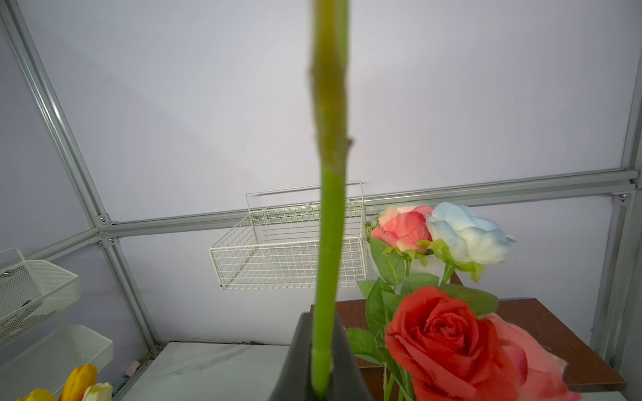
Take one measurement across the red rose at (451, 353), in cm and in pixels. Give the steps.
Real size: about 6.6 cm
Edge pixels: (413, 376), (494, 328)
Size in pixels = sqrt((494 - 413)^2 + (376 - 328)^2) = 94 px
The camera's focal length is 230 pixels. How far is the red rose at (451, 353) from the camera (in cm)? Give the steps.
Distance = focal length * real size / size in pixels = 230 * 6.6 / 94 = 16.1 cm
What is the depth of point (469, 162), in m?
0.420
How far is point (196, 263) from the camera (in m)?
0.636
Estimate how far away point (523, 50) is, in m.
0.358
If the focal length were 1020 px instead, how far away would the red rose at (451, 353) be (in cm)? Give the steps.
Distance = focal length * real size / size in pixels = 1020 * 6.6 / 94 = 71.6 cm
